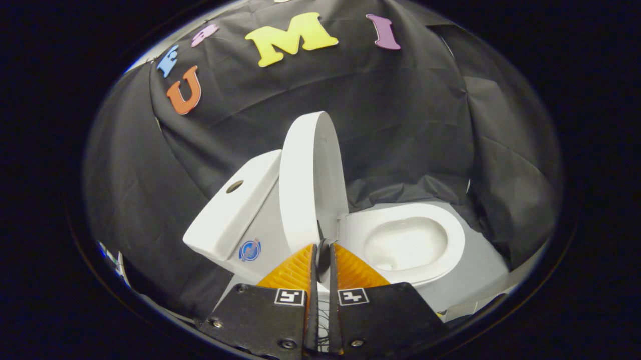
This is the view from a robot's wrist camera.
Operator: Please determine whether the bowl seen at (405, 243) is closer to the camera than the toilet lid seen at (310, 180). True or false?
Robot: false
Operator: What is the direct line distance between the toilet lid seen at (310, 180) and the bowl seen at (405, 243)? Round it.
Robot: 0.57 m
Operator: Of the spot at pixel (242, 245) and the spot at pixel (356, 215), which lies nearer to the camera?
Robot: the spot at pixel (242, 245)
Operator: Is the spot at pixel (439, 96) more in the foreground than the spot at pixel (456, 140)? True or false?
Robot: true
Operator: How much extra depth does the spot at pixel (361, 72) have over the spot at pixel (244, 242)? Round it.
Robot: 0.38 m
